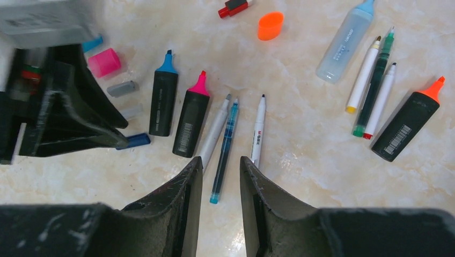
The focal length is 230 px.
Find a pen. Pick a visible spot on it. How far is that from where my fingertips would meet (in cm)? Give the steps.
Where the fingertips would meet: at (221, 162), depth ≈ 14.9 cm
Pen: at (234, 110), depth ≈ 26.0 cm
Ahead = object depth − fingertip depth = 26.0 − 14.9 = 11.1 cm
Right of the fingertips ≈ 1.2 cm
Down from the fingertips ≈ -4.3 cm
Straight-line distance = √(ahead² + right² + down²) = √(11.1² + 1.2² + (-4.3)²) = 12.0 cm
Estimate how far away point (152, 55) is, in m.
0.279
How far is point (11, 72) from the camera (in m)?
0.127
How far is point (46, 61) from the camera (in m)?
0.138
